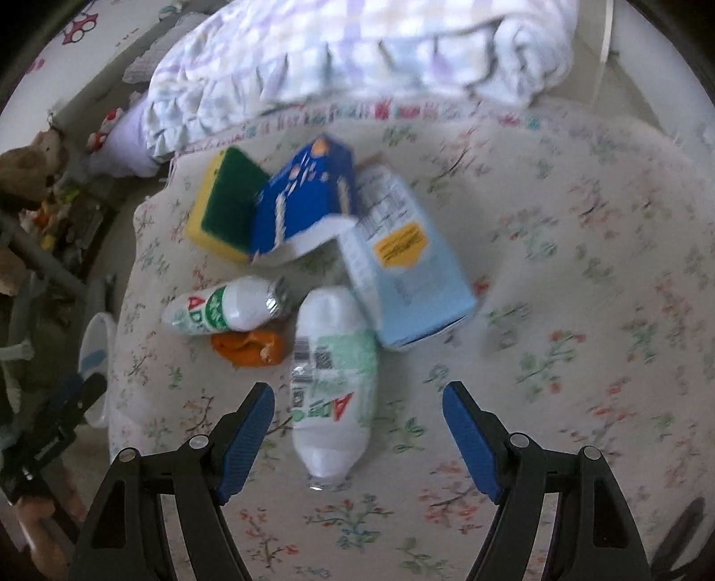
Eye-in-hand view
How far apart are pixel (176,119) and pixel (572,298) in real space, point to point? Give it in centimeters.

It's about 54.4 cm.

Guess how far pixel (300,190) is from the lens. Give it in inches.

Close to 5.7 in.

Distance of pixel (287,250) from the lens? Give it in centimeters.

It's about 16.7 cm away.

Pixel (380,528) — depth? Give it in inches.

Around 5.2 in.

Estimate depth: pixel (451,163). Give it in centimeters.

It's about 18.3 cm away.

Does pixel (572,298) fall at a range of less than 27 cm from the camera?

Yep

